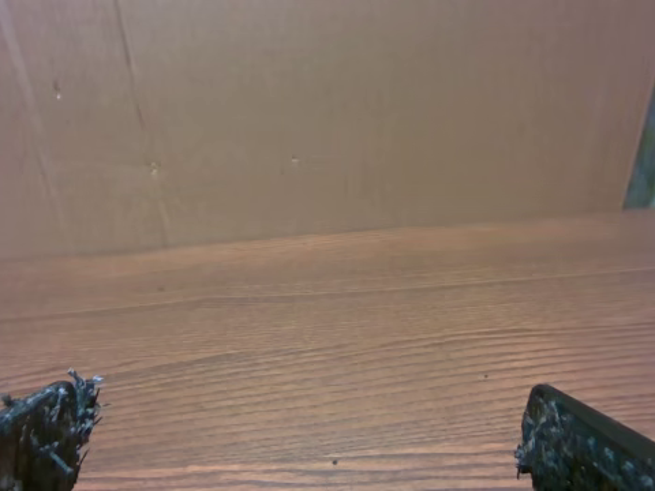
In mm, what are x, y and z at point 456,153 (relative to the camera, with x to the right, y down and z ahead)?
(176, -126, 612)

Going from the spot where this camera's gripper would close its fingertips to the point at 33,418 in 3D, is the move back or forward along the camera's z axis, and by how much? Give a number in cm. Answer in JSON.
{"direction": "back", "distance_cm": 2.1}

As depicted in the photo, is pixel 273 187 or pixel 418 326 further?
pixel 273 187

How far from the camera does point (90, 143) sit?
1.885ft

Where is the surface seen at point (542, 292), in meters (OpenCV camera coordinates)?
(0.225, 0.049, 0.472)

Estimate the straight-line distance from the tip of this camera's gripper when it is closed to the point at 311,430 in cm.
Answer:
25.1

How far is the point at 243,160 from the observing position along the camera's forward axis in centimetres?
59.7

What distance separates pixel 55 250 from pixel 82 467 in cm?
42.5

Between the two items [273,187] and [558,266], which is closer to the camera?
[558,266]

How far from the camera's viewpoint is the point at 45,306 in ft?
1.666

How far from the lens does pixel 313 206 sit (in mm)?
630

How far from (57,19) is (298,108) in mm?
306

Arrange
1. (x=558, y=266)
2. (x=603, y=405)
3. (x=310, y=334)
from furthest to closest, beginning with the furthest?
(x=558, y=266) > (x=310, y=334) > (x=603, y=405)

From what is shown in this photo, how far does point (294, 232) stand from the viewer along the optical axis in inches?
25.40

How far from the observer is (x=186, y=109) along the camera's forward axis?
0.566 m

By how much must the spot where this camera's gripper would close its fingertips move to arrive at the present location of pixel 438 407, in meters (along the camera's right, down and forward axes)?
(0.088, 0.088, 0.244)

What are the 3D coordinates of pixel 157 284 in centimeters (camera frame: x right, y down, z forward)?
(-21.1, 4.8, 54.0)

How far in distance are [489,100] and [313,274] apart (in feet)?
1.066

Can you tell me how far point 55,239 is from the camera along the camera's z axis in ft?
2.049

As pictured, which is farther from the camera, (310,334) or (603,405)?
(310,334)

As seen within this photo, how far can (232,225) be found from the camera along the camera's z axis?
634mm

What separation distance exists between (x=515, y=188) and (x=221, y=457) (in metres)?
0.528

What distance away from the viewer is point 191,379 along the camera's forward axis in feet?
1.245

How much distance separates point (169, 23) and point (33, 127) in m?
0.229

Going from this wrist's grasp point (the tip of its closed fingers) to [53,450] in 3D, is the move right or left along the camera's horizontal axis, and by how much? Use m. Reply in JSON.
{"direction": "left", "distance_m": 0.047}

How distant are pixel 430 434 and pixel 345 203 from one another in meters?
0.374

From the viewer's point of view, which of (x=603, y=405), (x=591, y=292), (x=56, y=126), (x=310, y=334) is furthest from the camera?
(x=56, y=126)
